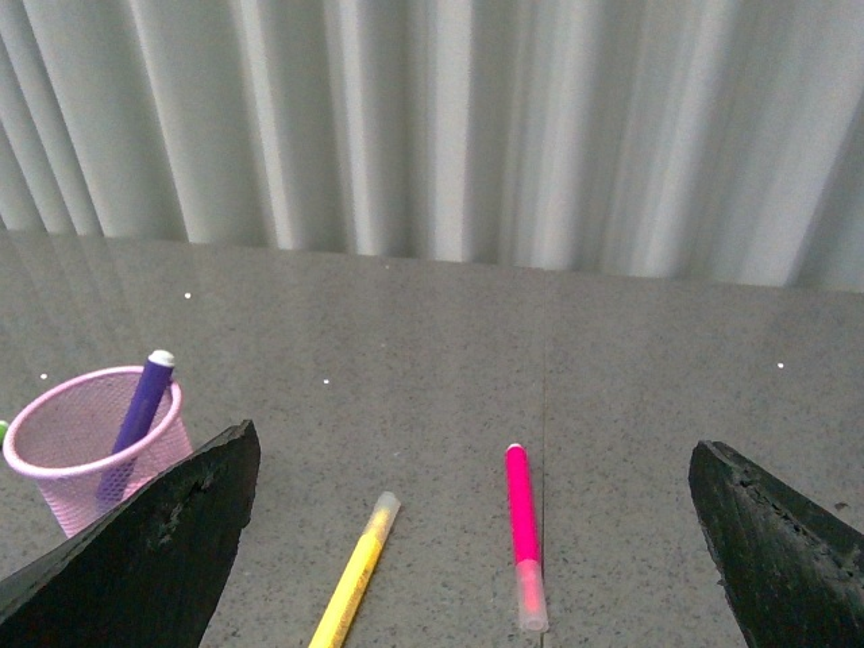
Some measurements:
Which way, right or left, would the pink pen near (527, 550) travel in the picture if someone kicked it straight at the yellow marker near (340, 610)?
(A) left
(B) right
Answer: A
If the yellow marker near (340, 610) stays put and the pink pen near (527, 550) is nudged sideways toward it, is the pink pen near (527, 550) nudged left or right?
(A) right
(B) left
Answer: B
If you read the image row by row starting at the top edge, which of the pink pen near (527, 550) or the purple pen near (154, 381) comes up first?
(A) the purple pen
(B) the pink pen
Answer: A
